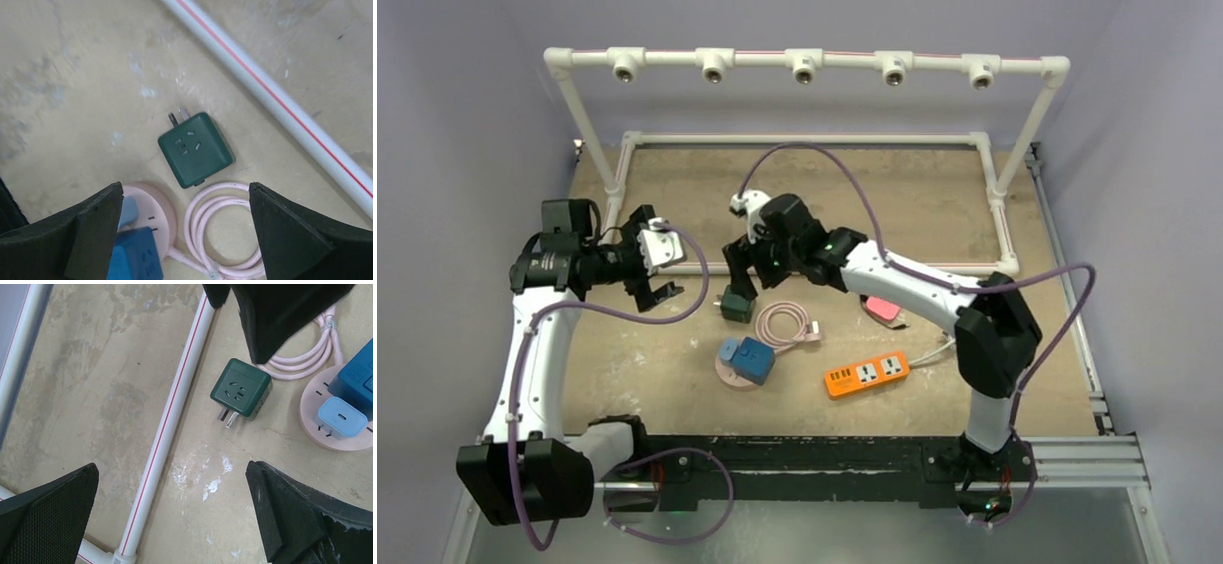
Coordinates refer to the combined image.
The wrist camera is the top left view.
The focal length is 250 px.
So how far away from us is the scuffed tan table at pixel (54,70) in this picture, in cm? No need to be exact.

~35 centimeters

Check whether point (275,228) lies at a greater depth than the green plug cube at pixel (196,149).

No

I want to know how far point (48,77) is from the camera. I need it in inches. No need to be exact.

~14 inches

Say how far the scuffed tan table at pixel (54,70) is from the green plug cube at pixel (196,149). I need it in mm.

~247 millimeters

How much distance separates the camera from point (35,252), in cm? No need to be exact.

~6 centimeters

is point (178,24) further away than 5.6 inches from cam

Yes

